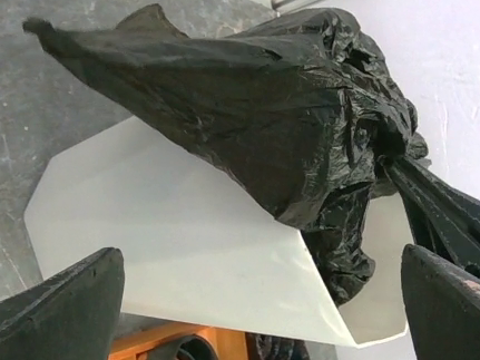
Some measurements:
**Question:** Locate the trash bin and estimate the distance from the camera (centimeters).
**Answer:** 177,249, 29.9 cm

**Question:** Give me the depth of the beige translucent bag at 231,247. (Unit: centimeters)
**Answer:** I can't find the beige translucent bag in this picture.

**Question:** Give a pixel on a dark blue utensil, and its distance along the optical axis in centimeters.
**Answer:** There isn't a dark blue utensil in this view.

